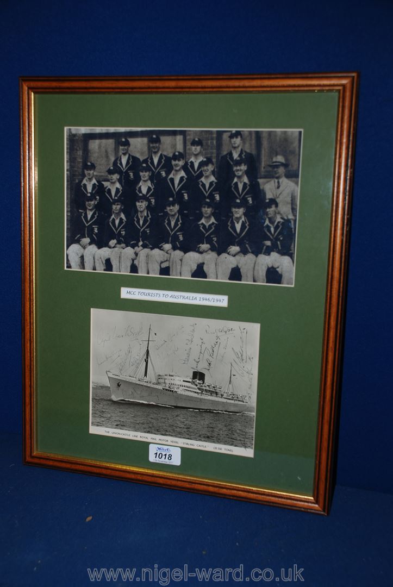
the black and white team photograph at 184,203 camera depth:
92.1 cm.
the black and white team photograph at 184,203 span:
26.3 cm.
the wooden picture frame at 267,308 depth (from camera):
91.6 cm.
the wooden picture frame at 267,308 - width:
36.8 cm.
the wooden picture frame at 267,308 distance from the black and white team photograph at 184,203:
15.2 cm.
